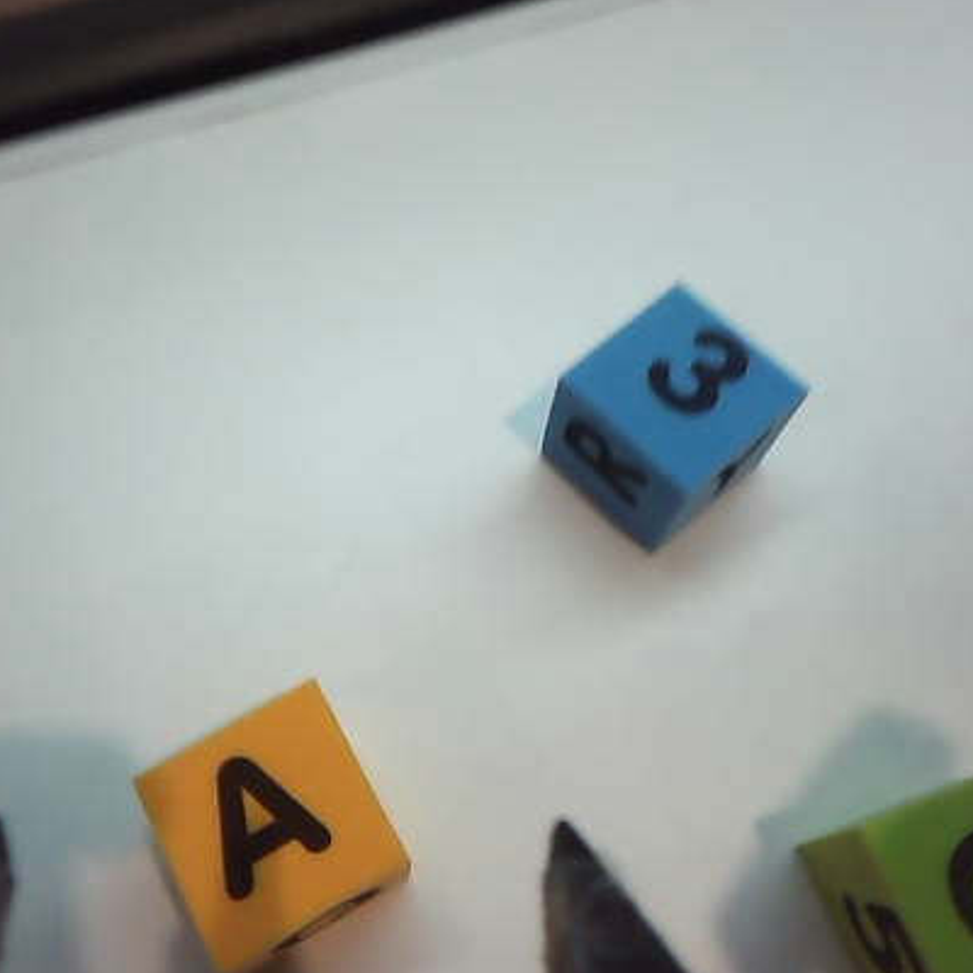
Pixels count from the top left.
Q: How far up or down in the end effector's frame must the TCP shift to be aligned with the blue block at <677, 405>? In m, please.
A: down: 0.069 metres
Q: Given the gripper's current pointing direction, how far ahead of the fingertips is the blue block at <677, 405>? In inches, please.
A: 8.4 inches
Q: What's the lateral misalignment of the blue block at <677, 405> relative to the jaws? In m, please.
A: right: 0.091 metres
